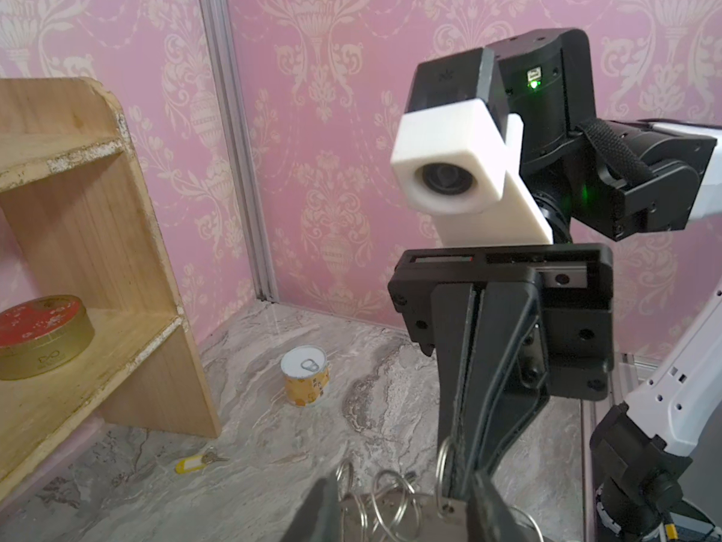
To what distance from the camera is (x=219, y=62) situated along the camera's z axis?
0.80m

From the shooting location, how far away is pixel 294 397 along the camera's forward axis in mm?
690

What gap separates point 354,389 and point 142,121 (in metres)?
0.55

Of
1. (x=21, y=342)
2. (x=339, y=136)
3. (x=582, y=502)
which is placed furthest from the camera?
(x=339, y=136)

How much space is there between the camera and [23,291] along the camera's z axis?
23.35 inches

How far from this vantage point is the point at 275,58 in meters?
0.78

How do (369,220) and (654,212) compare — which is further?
(369,220)

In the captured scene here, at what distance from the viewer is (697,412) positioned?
14.81 inches

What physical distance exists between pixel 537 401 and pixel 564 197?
0.412 ft

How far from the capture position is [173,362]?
1.972ft

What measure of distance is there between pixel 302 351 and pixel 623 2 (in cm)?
68.5

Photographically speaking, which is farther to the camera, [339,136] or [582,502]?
[339,136]

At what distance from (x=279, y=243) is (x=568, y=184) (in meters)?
0.79

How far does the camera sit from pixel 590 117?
226 mm

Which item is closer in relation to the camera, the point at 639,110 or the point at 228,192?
the point at 639,110

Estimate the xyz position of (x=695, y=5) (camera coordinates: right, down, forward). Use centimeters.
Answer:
(43.6, -32.3, 47.6)

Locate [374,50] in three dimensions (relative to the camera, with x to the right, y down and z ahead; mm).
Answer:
(26, -352, 688)

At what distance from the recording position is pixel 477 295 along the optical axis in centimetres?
17.4

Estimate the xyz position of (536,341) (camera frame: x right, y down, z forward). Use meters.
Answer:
(0.077, 0.029, 0.169)

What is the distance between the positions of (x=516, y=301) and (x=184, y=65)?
30.79 inches

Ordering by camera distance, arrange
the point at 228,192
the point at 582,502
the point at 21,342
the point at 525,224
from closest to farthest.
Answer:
the point at 525,224 → the point at 21,342 → the point at 582,502 → the point at 228,192

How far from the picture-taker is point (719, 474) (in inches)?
20.01

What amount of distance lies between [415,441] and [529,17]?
2.011 feet
